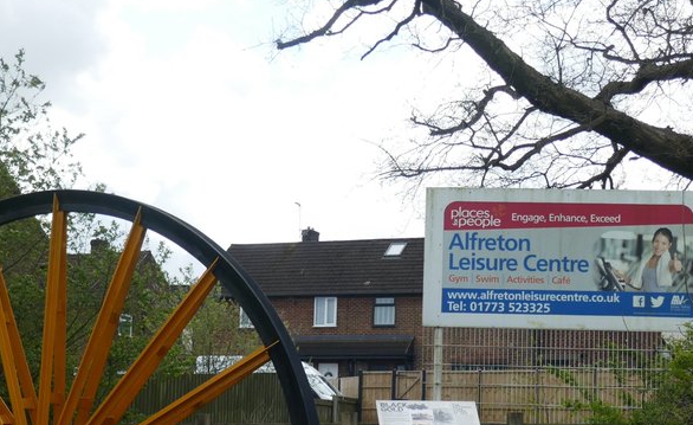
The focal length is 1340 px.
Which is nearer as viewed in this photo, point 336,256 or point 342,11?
point 342,11

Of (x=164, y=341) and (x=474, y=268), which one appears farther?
(x=474, y=268)

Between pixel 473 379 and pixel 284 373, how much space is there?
491 centimetres

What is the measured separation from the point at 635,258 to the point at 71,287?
23.8 feet

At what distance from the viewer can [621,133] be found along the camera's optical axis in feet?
58.7

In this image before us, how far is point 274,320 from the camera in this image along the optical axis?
1317 centimetres

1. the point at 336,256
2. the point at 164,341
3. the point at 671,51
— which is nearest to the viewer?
the point at 164,341

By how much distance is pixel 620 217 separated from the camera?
55.3 ft

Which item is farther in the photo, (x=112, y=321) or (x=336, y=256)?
(x=336, y=256)

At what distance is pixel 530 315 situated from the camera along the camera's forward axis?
16615 millimetres

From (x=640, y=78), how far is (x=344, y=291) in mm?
31700

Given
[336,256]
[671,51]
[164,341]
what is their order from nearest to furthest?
1. [164,341]
2. [671,51]
3. [336,256]

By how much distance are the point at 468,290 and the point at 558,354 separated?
192cm

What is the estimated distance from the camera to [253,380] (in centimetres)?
2875

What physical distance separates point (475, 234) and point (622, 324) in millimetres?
2144

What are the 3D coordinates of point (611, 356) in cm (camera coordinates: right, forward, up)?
(328, 1644, -178)

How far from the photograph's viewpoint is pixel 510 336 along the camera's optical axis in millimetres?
18521

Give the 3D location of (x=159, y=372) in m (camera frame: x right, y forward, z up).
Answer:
(-2.92, 20.80, -2.49)

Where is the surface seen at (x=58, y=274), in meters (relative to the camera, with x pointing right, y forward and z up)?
(-3.11, 14.49, -0.67)

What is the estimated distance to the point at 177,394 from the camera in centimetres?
2686

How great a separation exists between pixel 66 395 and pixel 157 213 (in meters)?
2.30

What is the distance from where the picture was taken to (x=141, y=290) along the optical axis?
17.6 metres

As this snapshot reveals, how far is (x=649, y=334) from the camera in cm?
1770
